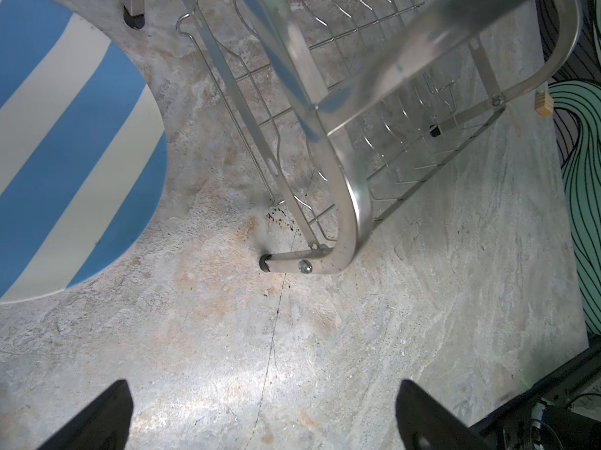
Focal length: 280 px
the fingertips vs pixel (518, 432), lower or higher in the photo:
higher
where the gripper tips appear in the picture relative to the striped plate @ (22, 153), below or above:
below
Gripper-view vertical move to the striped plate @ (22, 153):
up
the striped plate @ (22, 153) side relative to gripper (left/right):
left
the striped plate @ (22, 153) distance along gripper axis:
5 inches
